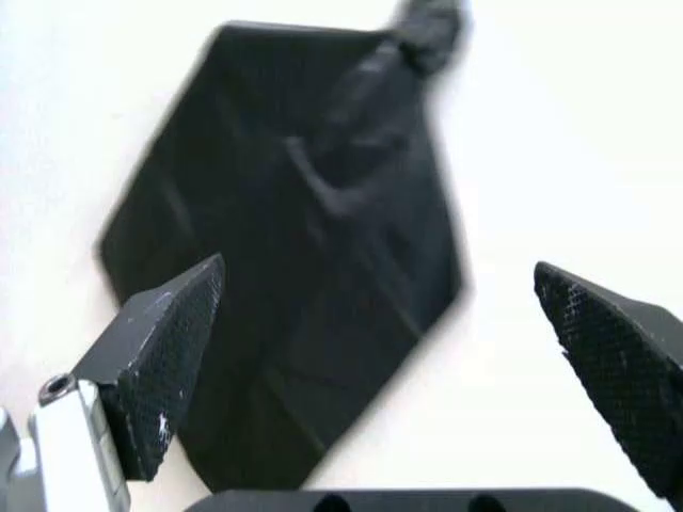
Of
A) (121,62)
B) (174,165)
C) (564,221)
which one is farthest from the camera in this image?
(121,62)

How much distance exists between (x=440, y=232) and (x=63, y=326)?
0.49 meters

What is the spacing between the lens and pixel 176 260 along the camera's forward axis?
14.18 inches

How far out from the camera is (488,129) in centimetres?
31.1

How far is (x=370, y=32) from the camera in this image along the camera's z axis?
32.1 cm

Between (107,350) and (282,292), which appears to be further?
(282,292)

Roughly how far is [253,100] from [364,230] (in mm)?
147

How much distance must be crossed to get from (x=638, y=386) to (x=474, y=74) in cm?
28.9

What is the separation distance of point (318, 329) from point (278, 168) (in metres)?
0.12

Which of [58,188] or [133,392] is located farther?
[58,188]

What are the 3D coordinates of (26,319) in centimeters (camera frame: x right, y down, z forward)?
(-43.1, 6.3, 47.9)

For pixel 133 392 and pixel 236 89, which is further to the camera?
pixel 236 89

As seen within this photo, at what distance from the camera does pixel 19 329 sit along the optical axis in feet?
1.58

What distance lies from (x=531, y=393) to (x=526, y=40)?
23.2cm

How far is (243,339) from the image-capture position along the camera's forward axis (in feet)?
1.11

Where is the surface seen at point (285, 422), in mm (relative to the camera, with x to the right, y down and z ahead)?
(-49, 118, 333)

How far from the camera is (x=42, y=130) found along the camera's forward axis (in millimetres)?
477

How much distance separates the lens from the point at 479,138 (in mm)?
314

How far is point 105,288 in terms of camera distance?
0.44m

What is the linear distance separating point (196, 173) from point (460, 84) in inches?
10.54

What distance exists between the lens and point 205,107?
0.35 m

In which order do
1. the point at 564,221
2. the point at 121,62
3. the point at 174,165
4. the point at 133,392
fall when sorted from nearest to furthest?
the point at 133,392, the point at 564,221, the point at 174,165, the point at 121,62

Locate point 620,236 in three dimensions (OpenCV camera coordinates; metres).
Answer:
(0.232, -0.014, 0.278)
